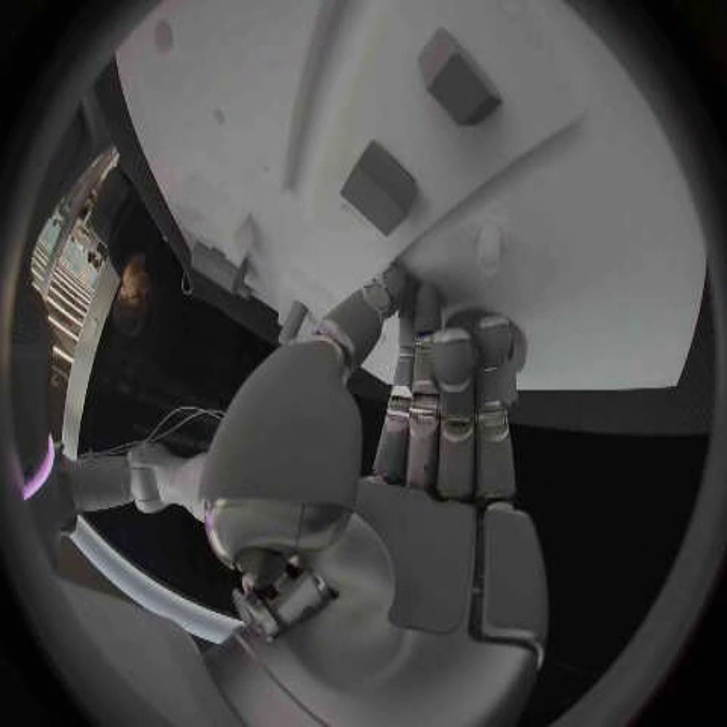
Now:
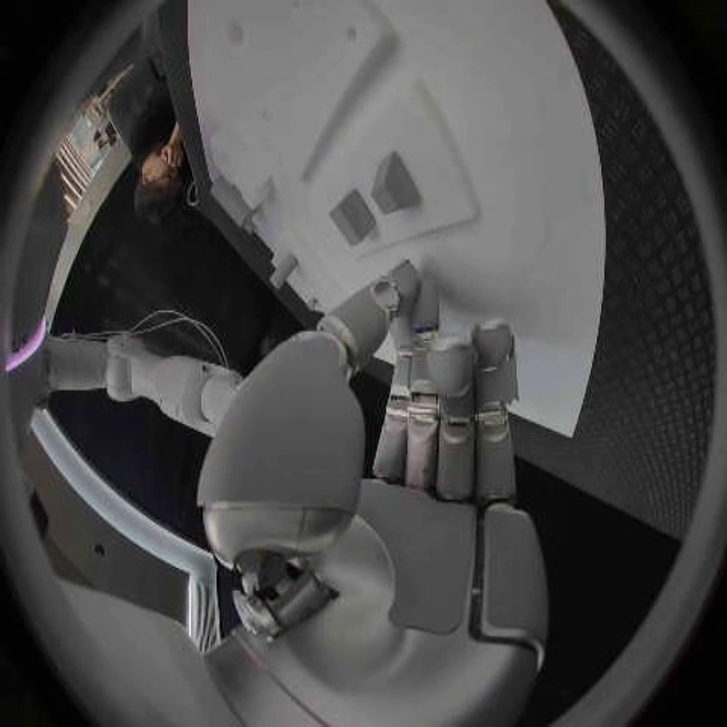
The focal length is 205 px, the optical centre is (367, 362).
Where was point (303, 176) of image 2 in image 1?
[288, 181]
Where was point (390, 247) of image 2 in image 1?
[433, 230]
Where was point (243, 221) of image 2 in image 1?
[233, 287]
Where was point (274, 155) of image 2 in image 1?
[246, 176]
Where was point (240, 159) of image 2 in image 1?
[210, 209]
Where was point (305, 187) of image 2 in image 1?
[293, 200]
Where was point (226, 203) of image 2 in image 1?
[210, 270]
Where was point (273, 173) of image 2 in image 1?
[251, 205]
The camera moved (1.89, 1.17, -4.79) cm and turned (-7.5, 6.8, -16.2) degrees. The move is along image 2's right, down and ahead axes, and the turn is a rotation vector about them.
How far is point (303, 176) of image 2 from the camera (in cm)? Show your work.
In image 1: (288, 181)
Lens distortion: too large to triangulate
Depth by eye ≈ 11.6 cm
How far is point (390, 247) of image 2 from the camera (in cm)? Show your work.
In image 1: (433, 230)
Lens distortion: too large to triangulate
Depth by eye ≈ 12.8 cm
